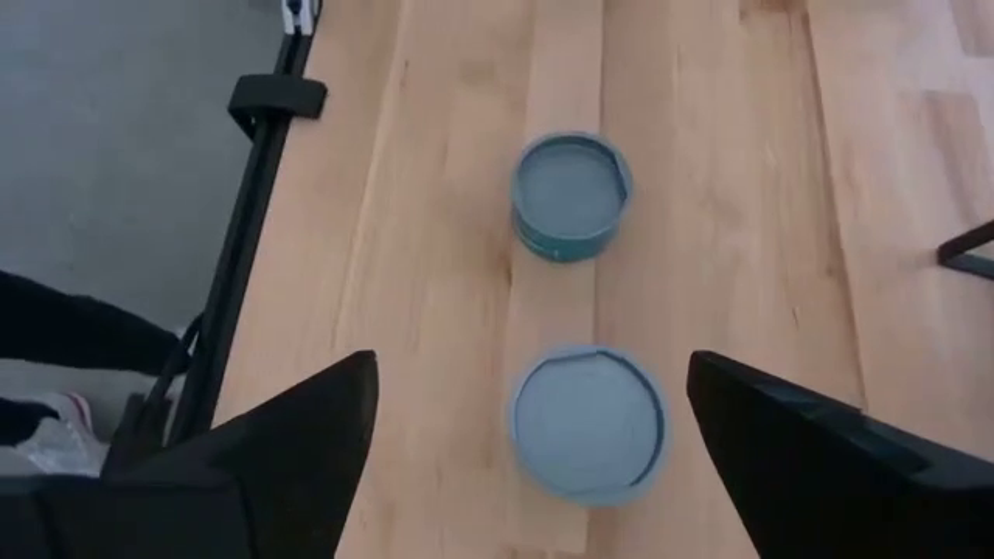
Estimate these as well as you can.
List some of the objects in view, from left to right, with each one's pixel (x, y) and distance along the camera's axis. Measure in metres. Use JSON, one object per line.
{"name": "white sneaker", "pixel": [67, 444], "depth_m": 0.962}
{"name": "round teal container", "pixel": [572, 191], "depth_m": 0.268}
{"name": "round teal container", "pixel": [587, 424], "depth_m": 0.207}

